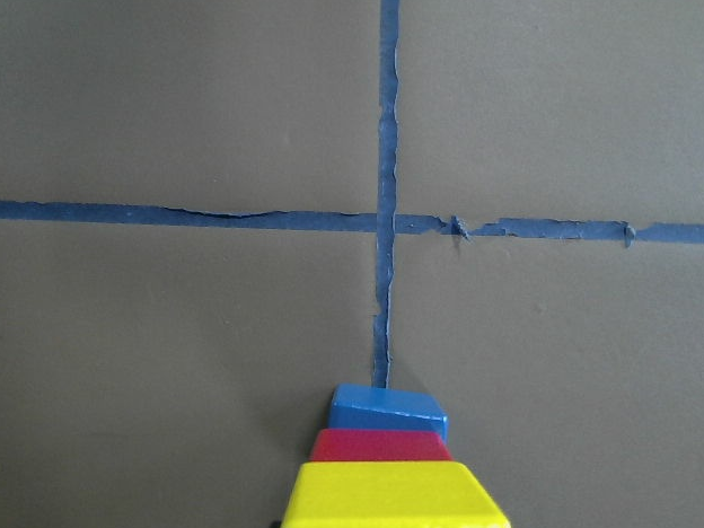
The spot at pixel (656,415) appears at a camera distance of 0.27 metres.
The distance between the camera and the spot at pixel (190,474) comes out to 0.27 metres.
Looking through the camera, the spot at pixel (58,91) is about 0.28 metres away.
The distance from the camera to the spot at pixel (207,513) is 0.27 metres.
The range from the camera to the spot at pixel (464,208) is 0.28 metres.
The depth at the spot at pixel (163,440) is 0.27 metres.
